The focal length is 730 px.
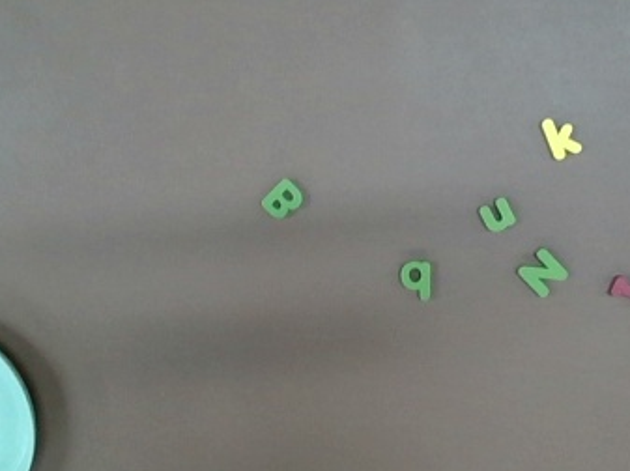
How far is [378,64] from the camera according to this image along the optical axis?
22.60 inches

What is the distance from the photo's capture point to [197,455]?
0.650 meters

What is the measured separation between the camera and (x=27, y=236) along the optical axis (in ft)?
2.125

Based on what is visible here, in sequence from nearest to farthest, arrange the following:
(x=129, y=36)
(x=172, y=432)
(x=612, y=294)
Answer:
(x=612, y=294) < (x=129, y=36) < (x=172, y=432)

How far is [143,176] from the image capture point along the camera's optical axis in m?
0.621

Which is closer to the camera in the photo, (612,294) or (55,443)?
(612,294)

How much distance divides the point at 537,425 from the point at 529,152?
0.749 feet

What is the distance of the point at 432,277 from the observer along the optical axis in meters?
0.590

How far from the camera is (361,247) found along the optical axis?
597mm

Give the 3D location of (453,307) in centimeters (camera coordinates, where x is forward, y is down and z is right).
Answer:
(59.1, 5.9, 11.5)

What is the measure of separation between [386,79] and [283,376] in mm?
264

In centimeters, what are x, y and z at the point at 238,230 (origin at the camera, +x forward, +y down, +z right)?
(61.4, -0.4, -6.3)

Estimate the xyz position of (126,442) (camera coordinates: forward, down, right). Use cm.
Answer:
(65.9, 18.5, -16.7)

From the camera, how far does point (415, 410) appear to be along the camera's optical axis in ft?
1.998

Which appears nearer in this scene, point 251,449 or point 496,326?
point 496,326

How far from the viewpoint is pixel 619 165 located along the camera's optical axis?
552 millimetres

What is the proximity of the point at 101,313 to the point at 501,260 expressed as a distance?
346mm

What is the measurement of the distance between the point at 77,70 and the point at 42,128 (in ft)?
0.192

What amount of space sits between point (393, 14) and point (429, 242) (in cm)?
18.3

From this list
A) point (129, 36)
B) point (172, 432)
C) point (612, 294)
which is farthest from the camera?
point (172, 432)

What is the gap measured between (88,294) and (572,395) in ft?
1.384

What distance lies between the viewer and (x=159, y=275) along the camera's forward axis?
63.1 cm

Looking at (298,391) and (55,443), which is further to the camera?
(55,443)
